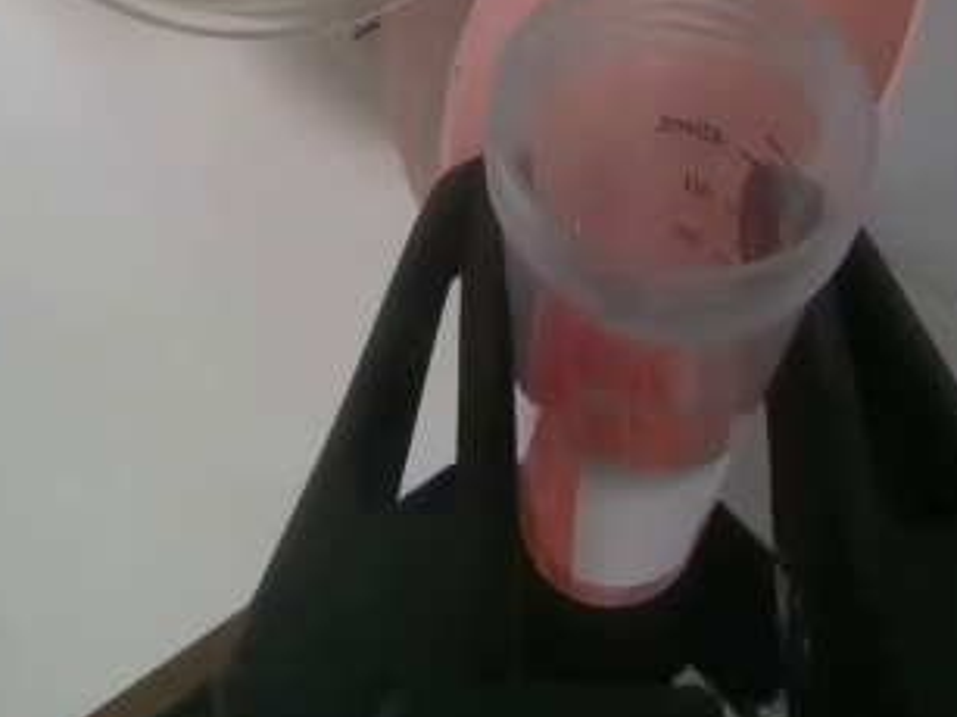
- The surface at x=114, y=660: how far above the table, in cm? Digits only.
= 0
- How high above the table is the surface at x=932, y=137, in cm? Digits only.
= 5
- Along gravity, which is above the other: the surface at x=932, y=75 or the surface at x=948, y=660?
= surface at x=948, y=660
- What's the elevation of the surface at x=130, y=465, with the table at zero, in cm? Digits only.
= 0
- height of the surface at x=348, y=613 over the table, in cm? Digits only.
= 17
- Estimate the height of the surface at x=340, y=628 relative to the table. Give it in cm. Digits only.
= 17
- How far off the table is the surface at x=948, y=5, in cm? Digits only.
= 4
